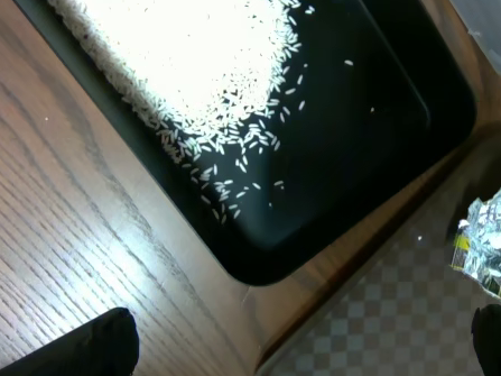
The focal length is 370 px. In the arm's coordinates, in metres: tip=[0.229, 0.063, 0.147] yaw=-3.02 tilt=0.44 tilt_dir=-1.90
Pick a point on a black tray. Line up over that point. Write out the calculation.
Black tray: pixel (386, 118)
Spot straight below the gripper: (255, 231)
Offset right in the image ≈ 0.091 m
Offset up in the image ≈ 0.079 m
Image right, in the arm's axes = (cos(yaw), sin(yaw)) = (cos(-3.02), sin(-3.02)) = (-0.993, -0.121)
Image up, in the arm's axes = (-sin(yaw), cos(yaw)) = (0.121, -0.993)
Move = offset right × image right + offset up × image up = 0.091 × (-0.993, -0.121) + 0.079 × (0.121, -0.993) = (-0.081, -0.089) m
New position = tip + move = (0.229, 0.063) + (-0.081, -0.089) = (0.148, -0.026) m
Length of the move = √((-0.081)² + (-0.089)²) = 0.120 m
Lined up before the move (within 0.02 m)? 0.120 ≥ 0.02, so no
